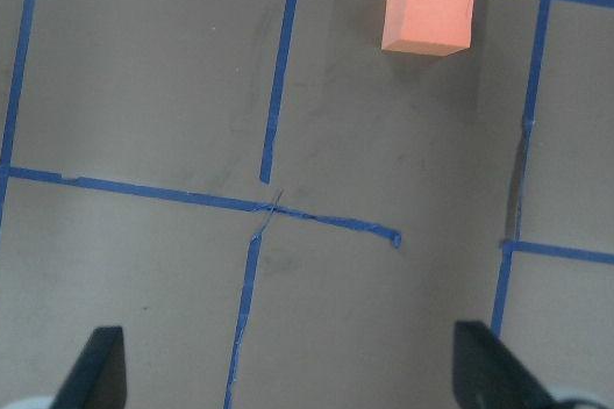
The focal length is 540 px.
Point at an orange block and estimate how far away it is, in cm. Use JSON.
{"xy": [430, 0], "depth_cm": 44.4}
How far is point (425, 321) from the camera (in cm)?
50.8
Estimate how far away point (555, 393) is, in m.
0.509
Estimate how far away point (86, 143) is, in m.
0.505
